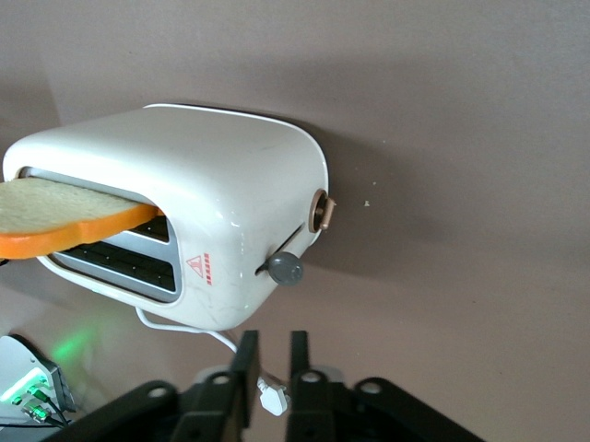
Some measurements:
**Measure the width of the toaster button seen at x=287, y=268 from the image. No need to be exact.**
Somewhere near 2 centimetres.

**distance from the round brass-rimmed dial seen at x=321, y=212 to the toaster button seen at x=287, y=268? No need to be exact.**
Approximately 10 centimetres.

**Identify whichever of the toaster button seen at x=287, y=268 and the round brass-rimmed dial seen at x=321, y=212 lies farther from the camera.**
The round brass-rimmed dial is the farther one.

